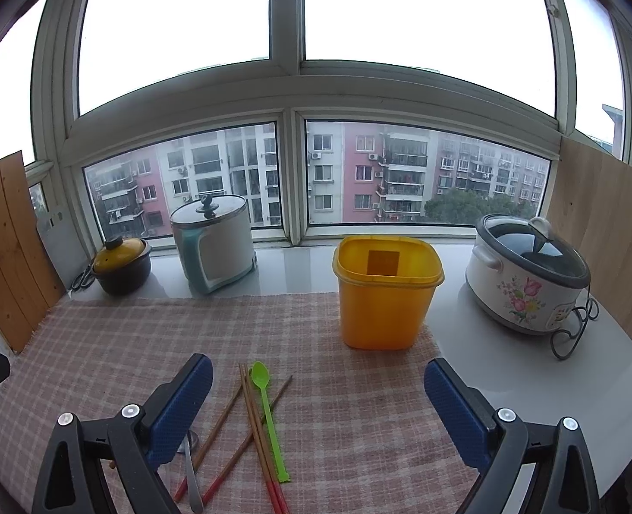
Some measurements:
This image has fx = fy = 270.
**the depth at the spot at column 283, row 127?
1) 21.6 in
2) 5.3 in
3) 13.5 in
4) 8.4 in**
1

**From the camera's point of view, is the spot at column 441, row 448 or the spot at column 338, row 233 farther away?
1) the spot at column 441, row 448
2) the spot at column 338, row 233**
2

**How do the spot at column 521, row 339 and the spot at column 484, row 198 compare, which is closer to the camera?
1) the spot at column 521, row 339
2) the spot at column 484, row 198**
1

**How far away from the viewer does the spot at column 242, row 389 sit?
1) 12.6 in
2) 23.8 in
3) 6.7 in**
1

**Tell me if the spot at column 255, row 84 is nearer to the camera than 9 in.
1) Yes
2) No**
2

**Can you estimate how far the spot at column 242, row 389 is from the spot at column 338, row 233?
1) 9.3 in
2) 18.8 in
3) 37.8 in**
2

